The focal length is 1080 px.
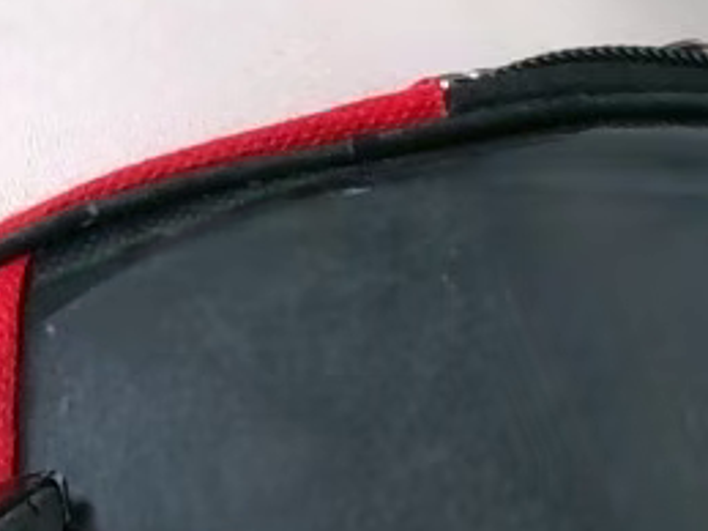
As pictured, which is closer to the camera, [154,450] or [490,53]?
[154,450]

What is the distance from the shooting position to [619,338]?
4.54 inches

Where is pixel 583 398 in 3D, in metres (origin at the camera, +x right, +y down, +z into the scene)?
(0.023, 0.014, 0.111)

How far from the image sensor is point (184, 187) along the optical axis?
4.18 inches

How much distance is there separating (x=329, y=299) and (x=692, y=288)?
4.1 cm

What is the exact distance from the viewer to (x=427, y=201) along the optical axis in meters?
0.116

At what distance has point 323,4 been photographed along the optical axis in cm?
14.1

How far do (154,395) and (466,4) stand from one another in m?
0.069

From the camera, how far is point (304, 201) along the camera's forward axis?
4.38 inches

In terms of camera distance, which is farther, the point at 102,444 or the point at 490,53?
the point at 490,53

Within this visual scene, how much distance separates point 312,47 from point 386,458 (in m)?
0.057

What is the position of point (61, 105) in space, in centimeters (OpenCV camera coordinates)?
(-3.4, -1.9, 13.0)

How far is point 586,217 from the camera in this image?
121mm

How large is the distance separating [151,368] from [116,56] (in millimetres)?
47

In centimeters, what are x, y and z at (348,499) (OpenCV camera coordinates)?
(-0.1, 2.3, 10.4)

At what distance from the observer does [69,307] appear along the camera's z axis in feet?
0.333

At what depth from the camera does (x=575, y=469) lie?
0.107 metres

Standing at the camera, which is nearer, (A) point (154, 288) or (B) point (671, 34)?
(A) point (154, 288)

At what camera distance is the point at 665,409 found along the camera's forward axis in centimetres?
11.2
